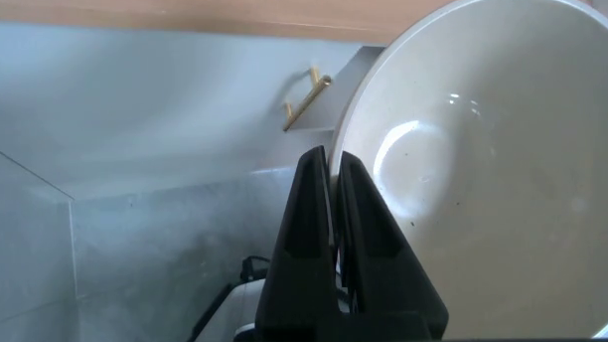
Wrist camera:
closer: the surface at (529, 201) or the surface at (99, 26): The surface at (529, 201)
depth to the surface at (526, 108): 0.154 meters
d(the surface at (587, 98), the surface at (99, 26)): 0.254 meters
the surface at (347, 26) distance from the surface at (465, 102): 0.120 meters
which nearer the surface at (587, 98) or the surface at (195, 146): The surface at (587, 98)
